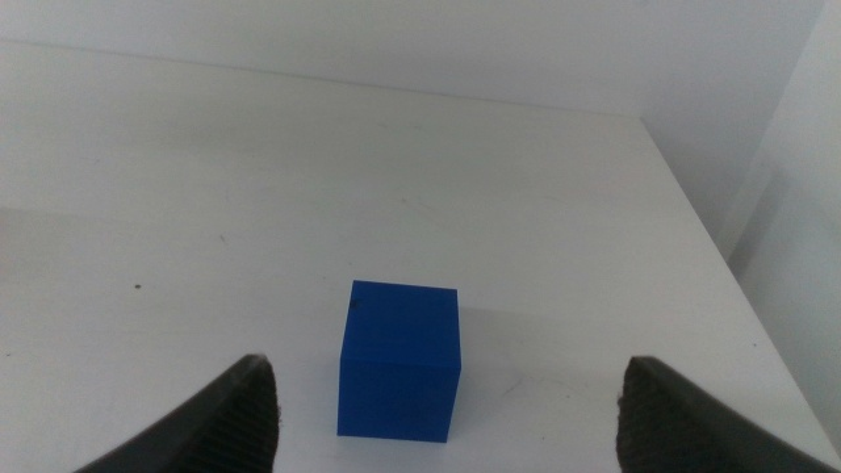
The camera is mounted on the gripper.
For alignment with the blue cube, the direction of travel is left.
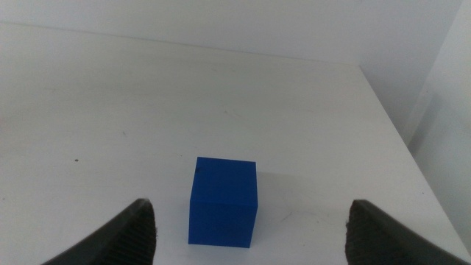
For alignment with the blue cube, the direction of travel is left.
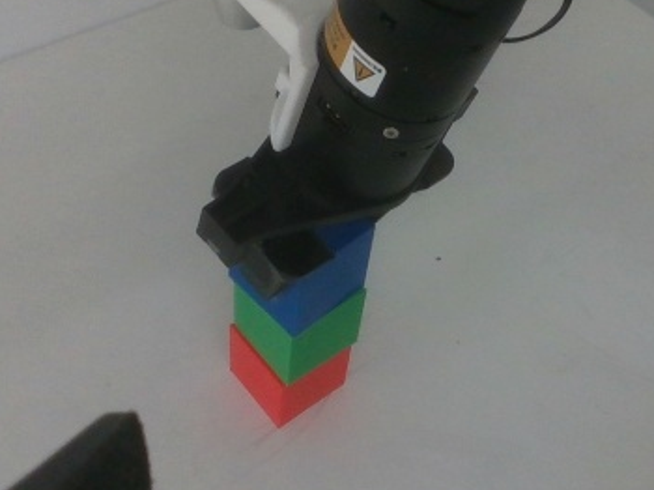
For alignment with the red cube at (311, 389), the direction of travel is left.
